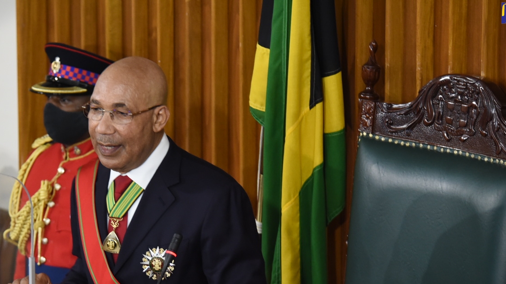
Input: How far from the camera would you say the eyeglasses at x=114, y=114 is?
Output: It's 242.4 centimetres away.
